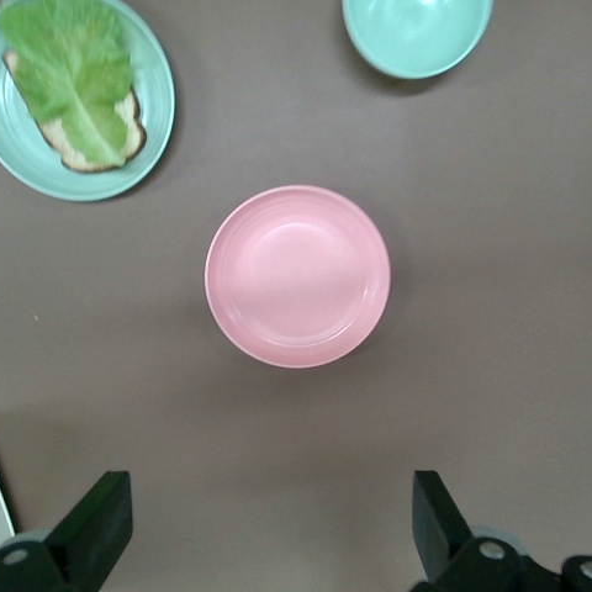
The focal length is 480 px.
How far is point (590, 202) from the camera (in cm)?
52.4
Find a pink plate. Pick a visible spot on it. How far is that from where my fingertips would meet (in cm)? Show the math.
Where the fingertips would meet: at (273, 482), depth ≈ 16.4 cm
Pink plate: at (297, 265), depth ≈ 53.0 cm
Forward = object depth - fingertip depth = 53.0 - 16.4 = 36.6 cm
Right of the fingertips ≈ 0.4 cm
Down from the fingertips ≈ -10.2 cm
Distance = sqrt(forward^2 + right^2 + down^2) = sqrt(36.6^2 + 0.4^2 + (-10.2)^2) = 38.0 cm
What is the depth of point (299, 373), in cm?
56.0
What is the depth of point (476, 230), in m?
0.528
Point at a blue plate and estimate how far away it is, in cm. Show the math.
Pixel: (407, 37)
Opposite edges: (352, 39), (479, 39)
Apparent size = 479 - 352 = 127 px
True size ≈ 11.6 cm
Distance = focal length * true size / apparent size = 480 * 11.6 / 127 = 43.8 cm
